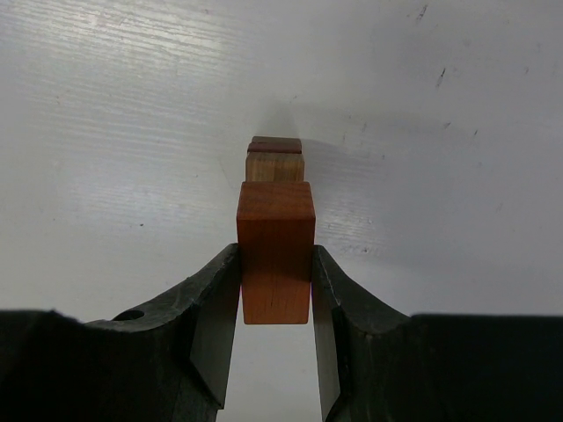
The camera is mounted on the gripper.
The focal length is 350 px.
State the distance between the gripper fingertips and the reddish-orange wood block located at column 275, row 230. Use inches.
0.8 in.

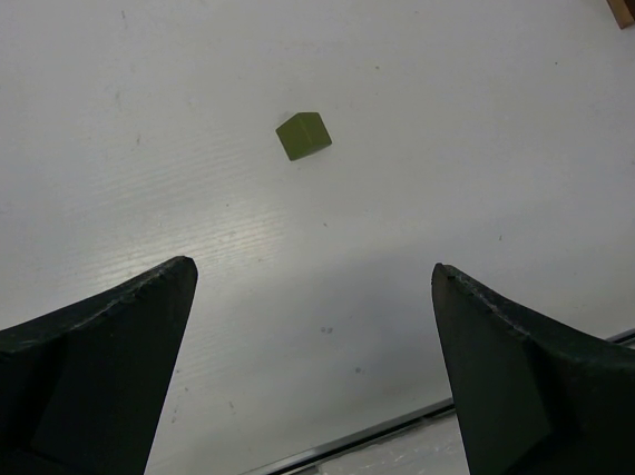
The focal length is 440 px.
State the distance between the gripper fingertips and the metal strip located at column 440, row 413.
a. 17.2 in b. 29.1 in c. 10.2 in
c.

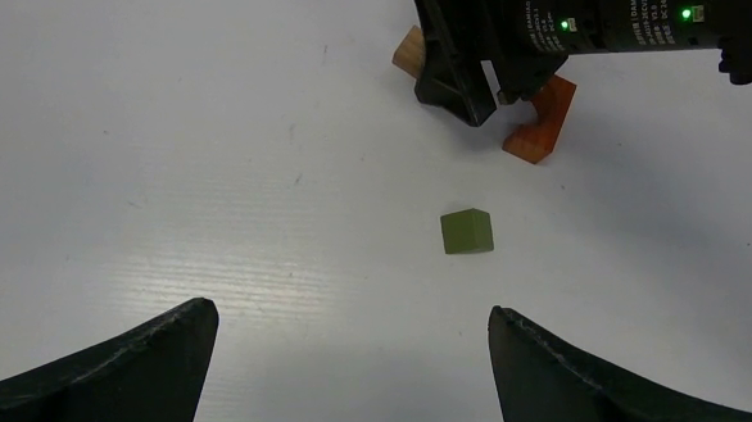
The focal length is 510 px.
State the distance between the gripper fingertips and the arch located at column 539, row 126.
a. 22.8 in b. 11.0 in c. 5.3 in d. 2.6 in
b.

